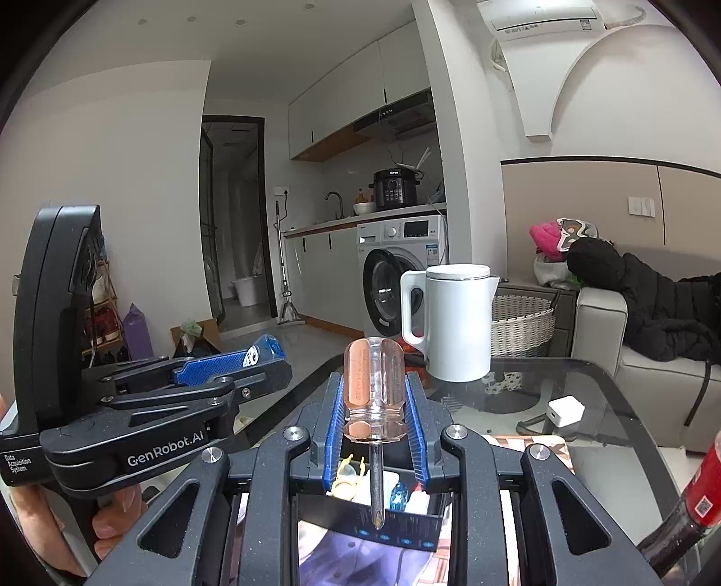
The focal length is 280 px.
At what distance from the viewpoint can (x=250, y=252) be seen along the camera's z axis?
369.9 cm

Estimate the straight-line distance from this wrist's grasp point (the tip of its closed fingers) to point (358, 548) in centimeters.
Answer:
21.1

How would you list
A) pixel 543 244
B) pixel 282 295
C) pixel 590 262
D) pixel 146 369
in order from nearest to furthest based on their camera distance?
pixel 146 369
pixel 590 262
pixel 543 244
pixel 282 295

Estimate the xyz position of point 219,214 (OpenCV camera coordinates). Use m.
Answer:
(-2.173, -1.380, 3.286)

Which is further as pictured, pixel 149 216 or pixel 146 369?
pixel 149 216

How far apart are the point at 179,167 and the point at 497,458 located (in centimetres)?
202.1

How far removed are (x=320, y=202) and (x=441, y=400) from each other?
270.2 centimetres

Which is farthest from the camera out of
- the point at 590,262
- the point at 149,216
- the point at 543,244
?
the point at 149,216

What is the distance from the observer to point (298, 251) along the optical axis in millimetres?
2403

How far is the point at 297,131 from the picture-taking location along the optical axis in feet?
7.34

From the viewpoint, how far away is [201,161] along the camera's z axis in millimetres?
2123

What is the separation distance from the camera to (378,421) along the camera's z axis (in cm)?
10.1

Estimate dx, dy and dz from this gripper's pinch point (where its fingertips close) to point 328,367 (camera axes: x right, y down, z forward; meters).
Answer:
(-0.110, 0.096, 0.522)

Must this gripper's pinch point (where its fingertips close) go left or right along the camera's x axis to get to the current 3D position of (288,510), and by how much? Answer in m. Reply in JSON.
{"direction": "left", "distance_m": 0.022}

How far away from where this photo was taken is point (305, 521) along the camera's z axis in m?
0.23

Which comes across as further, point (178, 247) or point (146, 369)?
point (178, 247)

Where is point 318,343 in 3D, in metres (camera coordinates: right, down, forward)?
(-0.411, 0.230, 2.052)

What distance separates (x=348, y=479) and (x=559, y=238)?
1.34 m

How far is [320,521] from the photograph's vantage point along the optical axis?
0.22 m

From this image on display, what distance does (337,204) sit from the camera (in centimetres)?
258.4

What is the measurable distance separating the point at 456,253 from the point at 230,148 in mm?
3402

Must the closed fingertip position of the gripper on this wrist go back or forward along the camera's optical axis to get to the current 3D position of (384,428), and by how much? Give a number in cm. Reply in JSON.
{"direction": "back", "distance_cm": 2.9}

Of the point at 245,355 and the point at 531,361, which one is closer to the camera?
the point at 245,355

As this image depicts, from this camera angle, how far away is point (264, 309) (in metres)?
3.01

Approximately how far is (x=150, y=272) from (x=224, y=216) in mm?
2475

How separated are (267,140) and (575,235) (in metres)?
2.70

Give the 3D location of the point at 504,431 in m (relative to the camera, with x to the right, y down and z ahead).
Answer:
(0.197, 0.179, 0.357)
